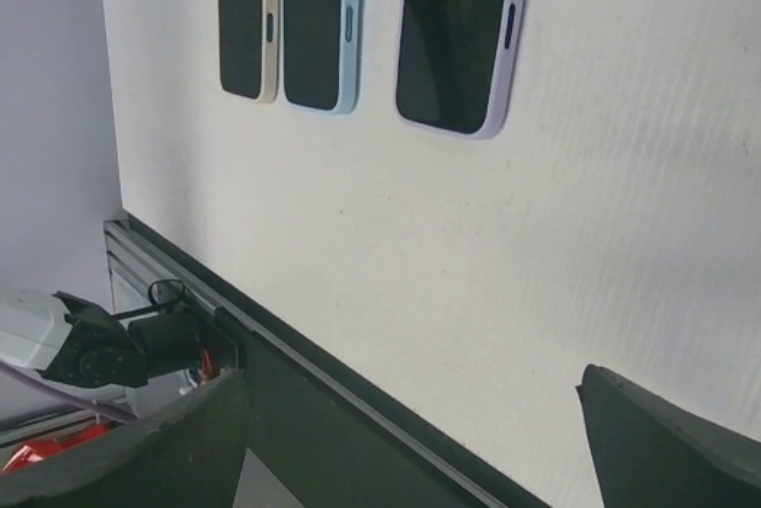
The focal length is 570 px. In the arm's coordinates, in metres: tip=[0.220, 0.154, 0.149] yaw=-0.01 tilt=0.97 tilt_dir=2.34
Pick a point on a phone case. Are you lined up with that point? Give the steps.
Phone case: at (502, 63)
Spot straight below the gripper: (653, 292)
Error right in the image ~ -0.078 m
Error up in the image ~ 0.099 m
Image right, in the arm's axes = (cos(yaw), sin(yaw)) = (cos(-0.01), sin(-0.01)) = (1.000, -0.010)
Image up, in the arm's axes = (-sin(yaw), cos(yaw)) = (0.010, 1.000)
Move = error right * image right + error up * image up = -0.078 * (1.000, -0.010) + 0.099 * (0.010, 1.000) = (-0.077, 0.100) m
Goal = tip + move = (0.220, 0.154) + (-0.077, 0.100) = (0.143, 0.254) m
Distance to move = sqrt((-0.077)**2 + 0.100**2) = 0.126 m
Lined up (within 0.02 m)? 0.126 >= 0.02, so no
